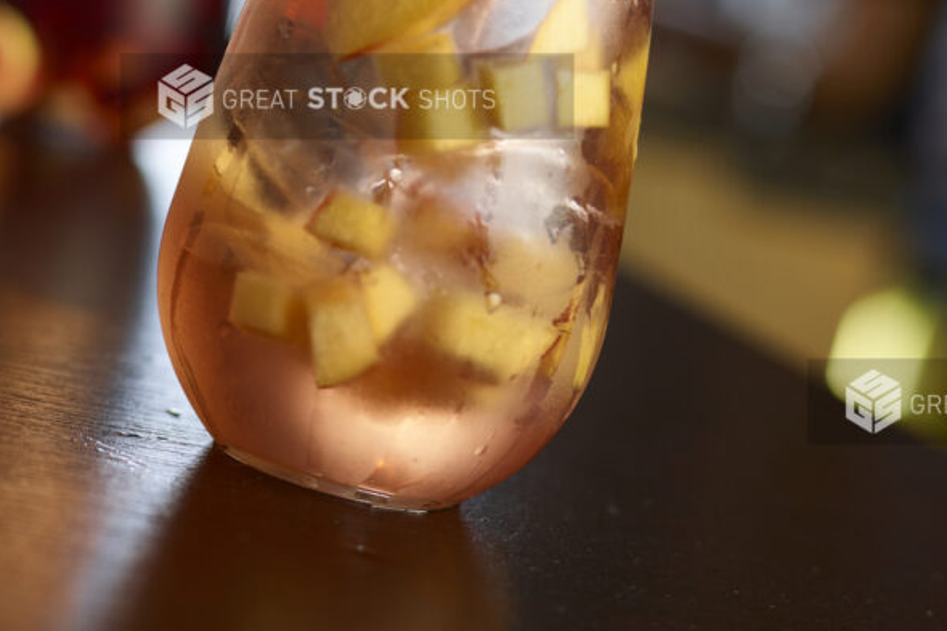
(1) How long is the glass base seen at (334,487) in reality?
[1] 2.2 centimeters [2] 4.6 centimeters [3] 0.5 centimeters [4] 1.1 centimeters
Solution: [2]
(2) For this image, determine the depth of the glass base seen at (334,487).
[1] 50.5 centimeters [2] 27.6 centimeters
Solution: [1]
